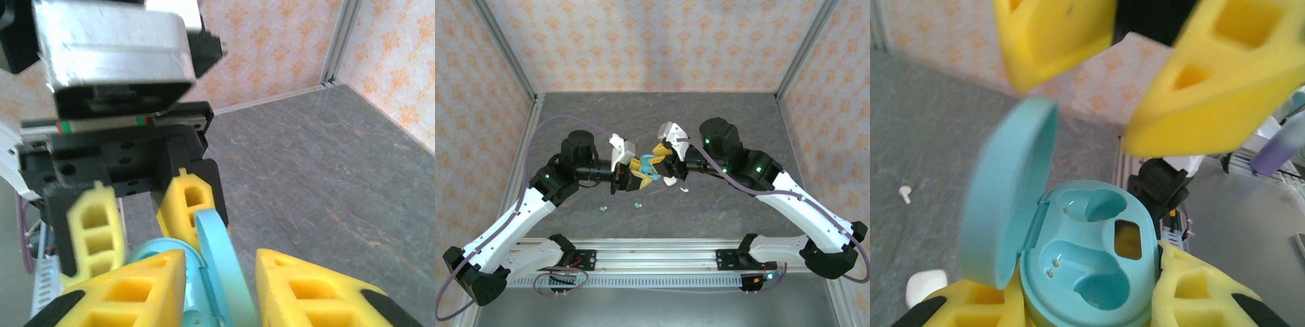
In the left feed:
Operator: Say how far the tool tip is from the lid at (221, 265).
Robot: The lid at (221, 265) is 0.1 in away.
